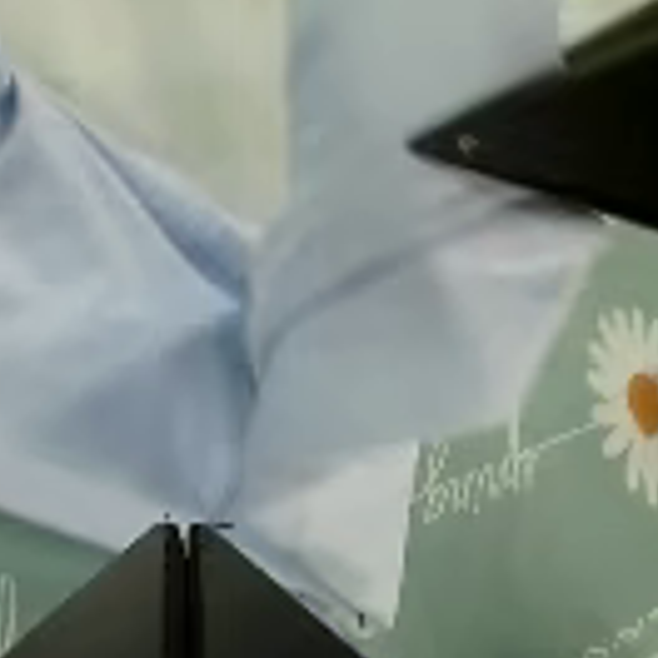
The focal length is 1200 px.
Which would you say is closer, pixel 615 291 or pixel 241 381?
pixel 241 381

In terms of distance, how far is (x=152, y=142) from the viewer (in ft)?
1.602

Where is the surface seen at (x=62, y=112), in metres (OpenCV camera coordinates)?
(-0.101, -0.083, 0.453)

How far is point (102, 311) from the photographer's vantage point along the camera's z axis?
1.484ft

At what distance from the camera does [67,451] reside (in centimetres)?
42.6

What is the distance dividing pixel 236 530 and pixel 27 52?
0.666 ft

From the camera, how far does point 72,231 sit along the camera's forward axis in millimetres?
450

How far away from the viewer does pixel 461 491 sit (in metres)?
0.585

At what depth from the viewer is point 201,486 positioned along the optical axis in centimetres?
46.8

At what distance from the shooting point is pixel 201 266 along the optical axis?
49.4 centimetres

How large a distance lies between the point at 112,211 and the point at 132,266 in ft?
0.075

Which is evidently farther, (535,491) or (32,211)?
(535,491)

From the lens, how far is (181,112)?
50.6cm

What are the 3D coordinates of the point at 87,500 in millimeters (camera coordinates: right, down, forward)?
(-87, 62, 427)

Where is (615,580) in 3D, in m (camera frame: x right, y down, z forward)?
(0.154, 0.137, 0.662)

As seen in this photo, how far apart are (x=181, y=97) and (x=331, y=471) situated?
0.172 meters

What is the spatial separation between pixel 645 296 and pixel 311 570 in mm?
343

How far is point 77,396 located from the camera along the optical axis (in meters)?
0.435

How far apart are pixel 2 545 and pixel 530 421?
0.325 m

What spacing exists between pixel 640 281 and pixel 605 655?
23.3 centimetres
